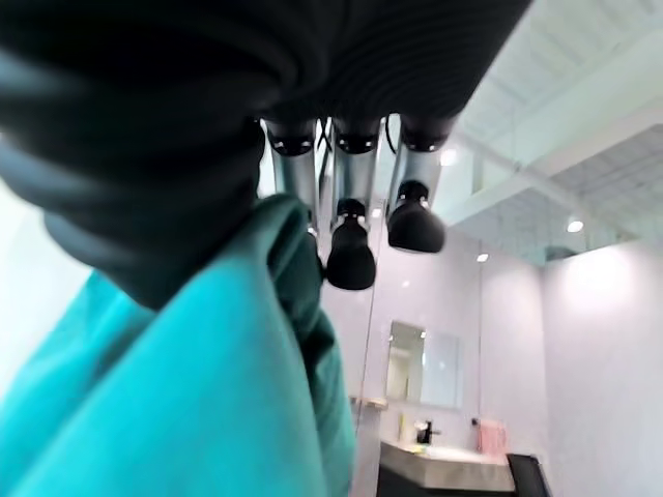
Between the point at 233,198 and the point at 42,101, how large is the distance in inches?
1.29

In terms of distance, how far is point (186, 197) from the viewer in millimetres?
62

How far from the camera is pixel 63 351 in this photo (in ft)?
0.238

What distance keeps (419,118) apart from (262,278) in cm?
5.9

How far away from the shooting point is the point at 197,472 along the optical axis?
52 millimetres

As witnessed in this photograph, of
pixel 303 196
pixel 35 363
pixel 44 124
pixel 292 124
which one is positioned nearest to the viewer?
pixel 44 124

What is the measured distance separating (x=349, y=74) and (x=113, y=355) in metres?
0.079

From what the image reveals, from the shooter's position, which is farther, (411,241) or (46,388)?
(411,241)

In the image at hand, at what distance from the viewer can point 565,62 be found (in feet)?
5.936

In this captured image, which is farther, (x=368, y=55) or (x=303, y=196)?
(x=303, y=196)

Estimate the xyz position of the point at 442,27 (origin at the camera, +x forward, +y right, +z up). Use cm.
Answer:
(6.1, 2.3, 4.4)

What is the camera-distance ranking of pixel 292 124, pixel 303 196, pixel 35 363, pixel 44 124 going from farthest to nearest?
pixel 303 196 → pixel 292 124 → pixel 35 363 → pixel 44 124

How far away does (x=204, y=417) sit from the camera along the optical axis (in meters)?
0.054

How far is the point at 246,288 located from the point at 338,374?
45mm

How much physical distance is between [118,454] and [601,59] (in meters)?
2.579

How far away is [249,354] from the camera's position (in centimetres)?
5.9

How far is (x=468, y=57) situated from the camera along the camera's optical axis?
6.7 cm

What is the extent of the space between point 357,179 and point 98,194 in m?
0.082

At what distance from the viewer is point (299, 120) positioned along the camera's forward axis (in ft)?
0.292

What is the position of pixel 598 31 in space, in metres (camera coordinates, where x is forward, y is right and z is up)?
(1.635, 1.436, 1.183)

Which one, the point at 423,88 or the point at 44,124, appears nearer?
the point at 44,124

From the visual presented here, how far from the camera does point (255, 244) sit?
72mm

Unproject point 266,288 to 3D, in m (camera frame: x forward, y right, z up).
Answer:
(0.068, -0.010, -0.005)
